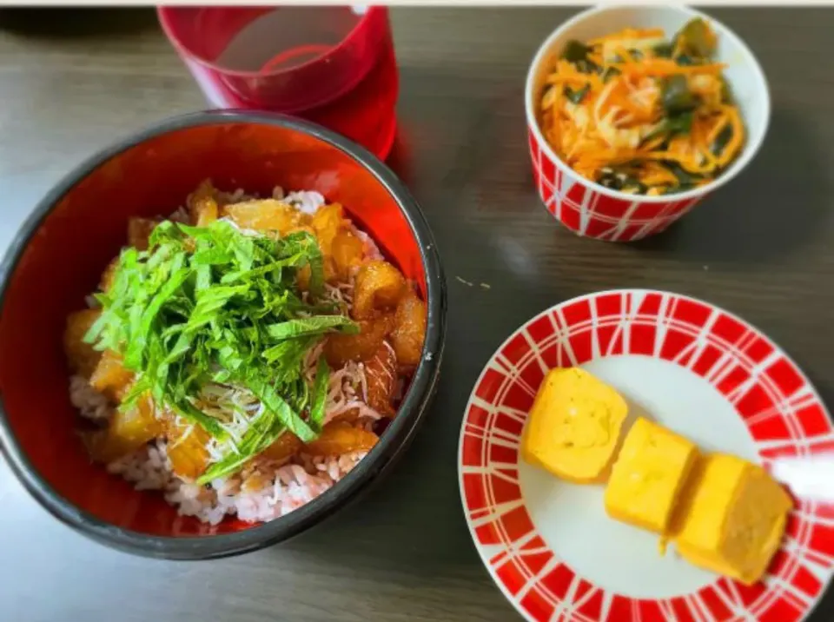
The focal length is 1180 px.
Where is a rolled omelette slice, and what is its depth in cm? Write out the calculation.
Position in the image: (731, 518)
Opposite edges: (723, 453), (737, 578)
Size in pixels = √((737 − 723)² + (578 − 453)²) = 126 px
Real size ≈ 4.3 cm
Distance from the camera = focal length × real size ÷ size in pixels = 1180 × 4.3 ÷ 126 = 40.3 cm
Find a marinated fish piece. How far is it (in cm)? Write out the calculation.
Position in the image: (267, 215)
Opposite edges: (222, 210), (309, 220)
Size in pixels = √((309 − 222)² + (220 − 210)²) = 88 px
Real size ≈ 3.2 cm
Distance from the camera = focal length × real size ÷ size in pixels = 1180 × 3.2 ÷ 88 = 42.9 cm
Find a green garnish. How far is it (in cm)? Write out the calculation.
Position in the image: (222, 327)
Opposite edges: (121, 254), (324, 403)
Size in pixels = √((324 − 121)² + (403 − 254)²) = 252 px
Real size ≈ 8.5 cm
Distance from the camera = focal length × real size ÷ size in pixels = 1180 × 8.5 ÷ 252 = 39.8 cm
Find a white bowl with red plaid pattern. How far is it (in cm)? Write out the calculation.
Position in the image: (615, 204)
Opposite edges: (558, 220), (723, 25)
Size in pixels = √((723 − 558)² + (220 − 25)²) = 255 px
Real size ≈ 9.8 cm
Distance from the camera = focal length × real size ÷ size in pixels = 1180 × 9.8 ÷ 255 = 45.3 cm
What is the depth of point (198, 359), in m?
0.397
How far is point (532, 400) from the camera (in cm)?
44.0
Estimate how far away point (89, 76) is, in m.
0.529
